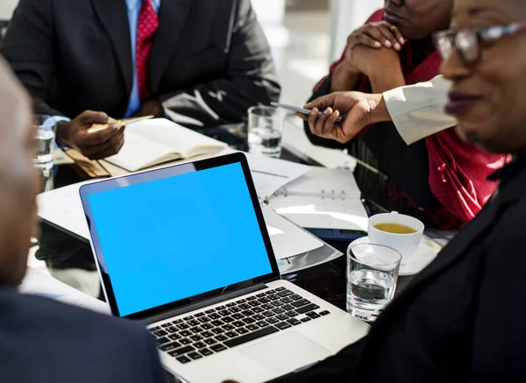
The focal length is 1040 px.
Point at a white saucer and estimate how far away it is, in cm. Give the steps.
Position in the image: (412, 260)
Opposite edges: (351, 244), (430, 262)
Size in pixels = √((430 − 351)² + (262 − 244)²) = 81 px
True size ≈ 13.8 cm
Depth = focal length × true size / size in pixels = 1040 × 13.8 / 81 = 177.2 cm
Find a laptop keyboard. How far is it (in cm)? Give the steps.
Position in the image: (234, 324)
Opposite edges: (159, 343), (329, 312)
Size in pixels = √((329 − 159)² + (343 − 312)²) = 173 px
True size ≈ 25.9 cm
Depth = focal length × true size / size in pixels = 1040 × 25.9 / 173 = 155.7 cm
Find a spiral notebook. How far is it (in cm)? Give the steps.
Position in the image: (323, 201)
Opposite edges: (272, 195), (363, 205)
Size in pixels = √((363 − 272)² + (205 − 195)²) = 92 px
True size ≈ 17.4 cm
Depth = focal length × true size / size in pixels = 1040 × 17.4 / 92 = 196.7 cm
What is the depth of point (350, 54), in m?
2.194
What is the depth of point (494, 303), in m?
1.294
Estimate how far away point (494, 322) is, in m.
1.290
